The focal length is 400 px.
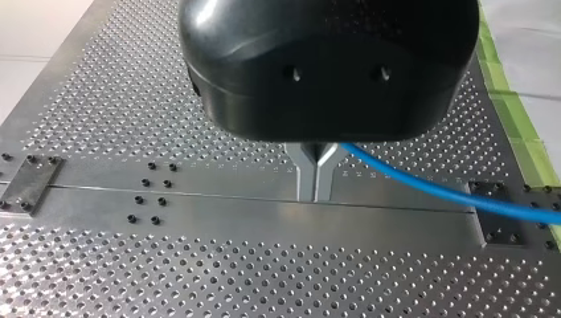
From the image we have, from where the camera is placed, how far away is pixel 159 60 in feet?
2.437

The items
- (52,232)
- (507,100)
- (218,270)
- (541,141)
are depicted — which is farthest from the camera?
(507,100)

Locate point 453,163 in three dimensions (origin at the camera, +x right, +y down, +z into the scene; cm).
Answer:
(24.6, -1.2, 59.1)

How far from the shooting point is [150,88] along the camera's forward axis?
68.9 centimetres

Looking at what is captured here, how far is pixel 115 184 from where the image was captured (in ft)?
1.814

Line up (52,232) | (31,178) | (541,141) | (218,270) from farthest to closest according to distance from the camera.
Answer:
(541,141)
(31,178)
(52,232)
(218,270)

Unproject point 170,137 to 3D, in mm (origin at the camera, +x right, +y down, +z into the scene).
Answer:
(-176, -52, 615)

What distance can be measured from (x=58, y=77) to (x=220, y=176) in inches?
14.74

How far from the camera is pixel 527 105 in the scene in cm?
68.1

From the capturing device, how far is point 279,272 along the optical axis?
474 millimetres

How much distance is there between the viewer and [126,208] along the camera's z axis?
528 mm

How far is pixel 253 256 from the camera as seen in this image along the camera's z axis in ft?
1.597

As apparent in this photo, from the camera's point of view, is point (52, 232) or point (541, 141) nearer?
point (52, 232)

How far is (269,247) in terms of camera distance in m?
0.495

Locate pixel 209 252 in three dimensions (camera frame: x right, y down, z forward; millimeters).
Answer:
(-92, 98, 489)

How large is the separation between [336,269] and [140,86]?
45.8 cm

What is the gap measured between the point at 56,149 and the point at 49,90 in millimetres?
146

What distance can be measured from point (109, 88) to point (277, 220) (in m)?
0.392

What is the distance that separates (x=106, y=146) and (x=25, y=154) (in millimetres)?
112

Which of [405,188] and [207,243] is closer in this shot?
[207,243]

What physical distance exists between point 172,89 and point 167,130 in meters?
0.100

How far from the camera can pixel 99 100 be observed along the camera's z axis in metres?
0.668

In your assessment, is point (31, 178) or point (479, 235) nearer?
point (479, 235)
